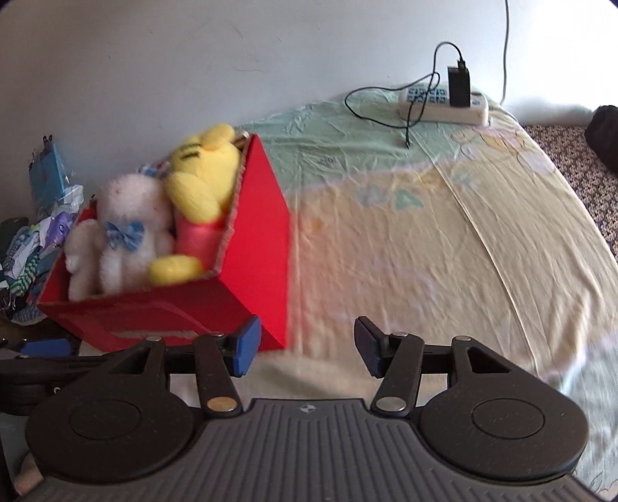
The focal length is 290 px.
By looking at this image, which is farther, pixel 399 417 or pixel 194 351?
pixel 194 351

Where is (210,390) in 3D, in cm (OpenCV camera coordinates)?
(-2.4, 3.3, 6.1)

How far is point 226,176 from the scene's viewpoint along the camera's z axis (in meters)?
0.227

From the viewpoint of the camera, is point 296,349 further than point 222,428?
Yes

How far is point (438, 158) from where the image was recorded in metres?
0.371

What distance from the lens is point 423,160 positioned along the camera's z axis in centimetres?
37.7

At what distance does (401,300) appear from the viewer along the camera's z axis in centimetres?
26.1

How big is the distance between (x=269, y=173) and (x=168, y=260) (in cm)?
16.5

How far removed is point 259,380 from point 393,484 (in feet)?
0.778

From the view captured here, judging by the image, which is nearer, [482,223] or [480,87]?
[482,223]

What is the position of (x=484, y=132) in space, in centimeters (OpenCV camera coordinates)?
(29.1, -20.3, 38.5)

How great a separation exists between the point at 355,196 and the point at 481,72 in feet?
1.680

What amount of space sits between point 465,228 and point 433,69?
460mm

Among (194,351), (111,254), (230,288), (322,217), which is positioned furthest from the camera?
(322,217)

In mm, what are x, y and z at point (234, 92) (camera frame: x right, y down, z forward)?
(-178, -375, 577)

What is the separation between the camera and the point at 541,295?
0.211 m

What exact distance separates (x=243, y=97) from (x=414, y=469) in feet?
2.308

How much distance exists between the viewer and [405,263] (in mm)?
285

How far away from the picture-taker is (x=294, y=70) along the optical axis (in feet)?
1.765

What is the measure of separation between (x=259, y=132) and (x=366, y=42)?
31.2 cm

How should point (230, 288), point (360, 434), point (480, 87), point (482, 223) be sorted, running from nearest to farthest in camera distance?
1. point (360, 434)
2. point (230, 288)
3. point (482, 223)
4. point (480, 87)

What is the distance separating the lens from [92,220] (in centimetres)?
28.9

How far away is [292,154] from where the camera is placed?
47.9 centimetres
